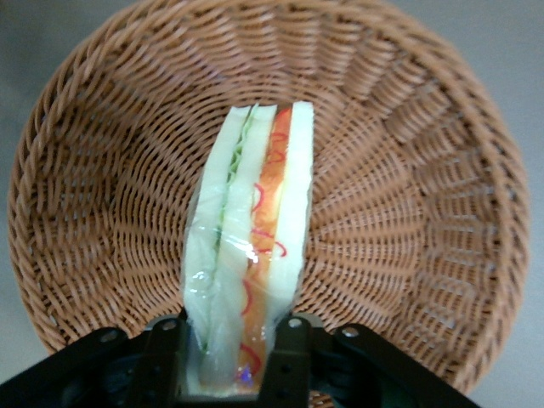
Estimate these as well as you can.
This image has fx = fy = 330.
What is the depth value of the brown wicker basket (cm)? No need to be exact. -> 22
